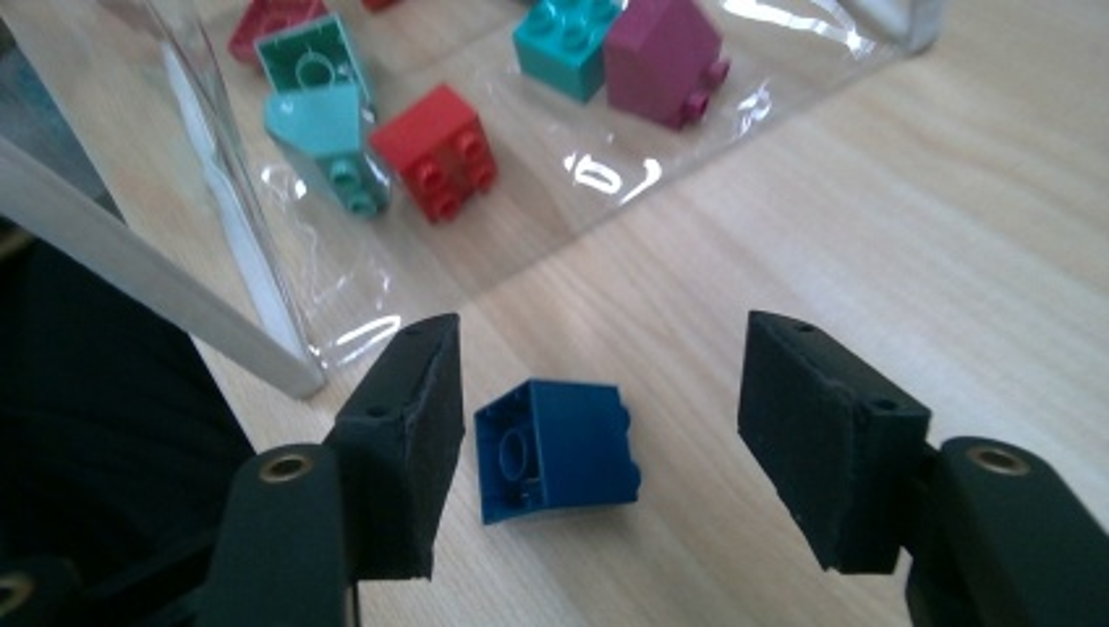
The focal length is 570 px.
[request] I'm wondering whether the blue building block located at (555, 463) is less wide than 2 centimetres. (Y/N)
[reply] N
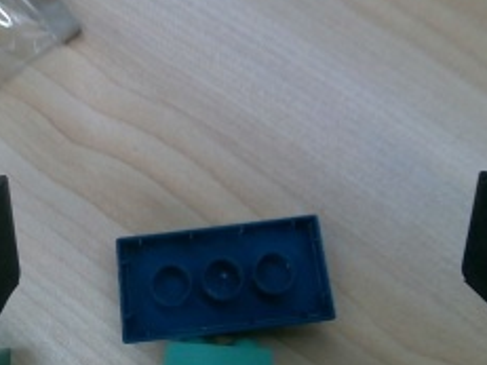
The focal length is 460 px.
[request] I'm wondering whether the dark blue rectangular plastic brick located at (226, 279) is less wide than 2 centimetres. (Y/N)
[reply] N
